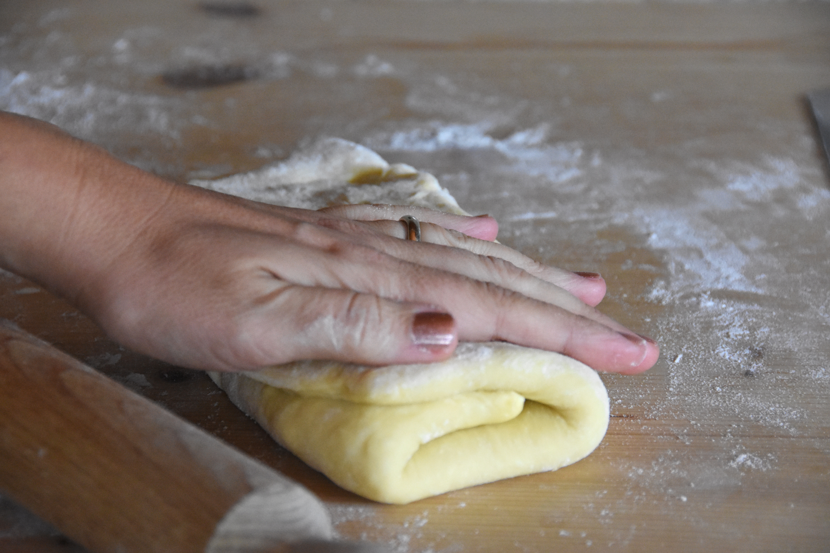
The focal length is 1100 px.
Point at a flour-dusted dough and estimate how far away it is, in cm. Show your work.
Location: (412, 400)
Edge pixels: (230, 178), (509, 477)
Size in pixels = √((509 - 230)² + (477 - 178)²) = 409 px
Physical size ≈ 14.5 cm
Distance from the camera = focal length · physical size / size in pixels = 1100 · 14.5 / 409 = 39.0 cm
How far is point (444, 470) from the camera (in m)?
0.383
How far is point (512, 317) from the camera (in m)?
0.395
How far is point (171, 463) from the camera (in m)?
0.330
